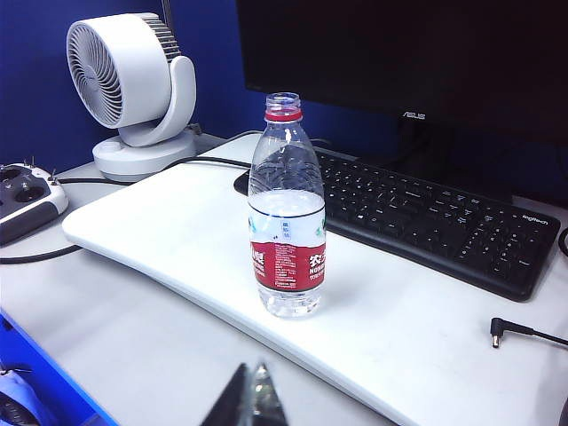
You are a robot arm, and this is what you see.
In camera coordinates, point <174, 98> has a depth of 30.4 inches.
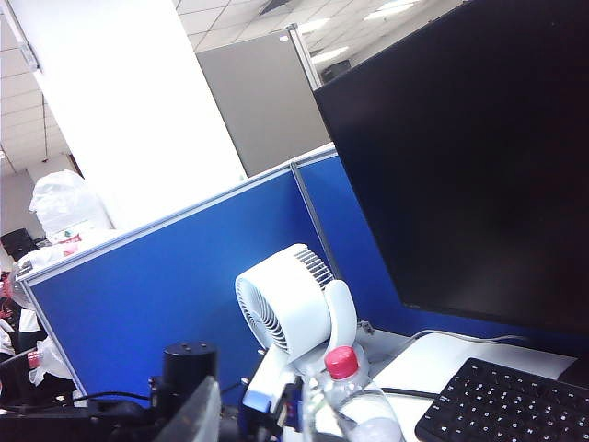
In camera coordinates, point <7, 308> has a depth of 78.7 inches.
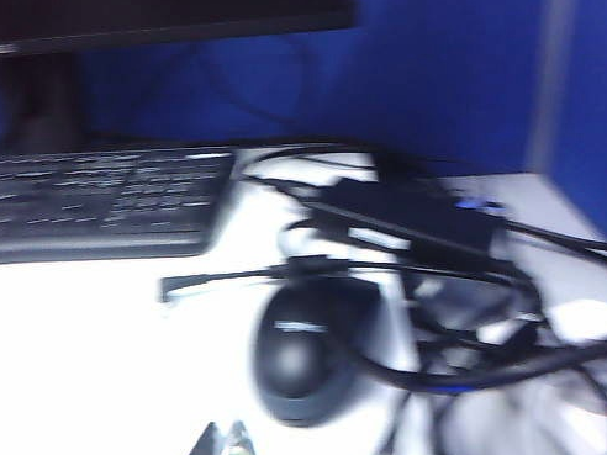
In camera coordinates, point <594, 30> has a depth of 19.1 inches.
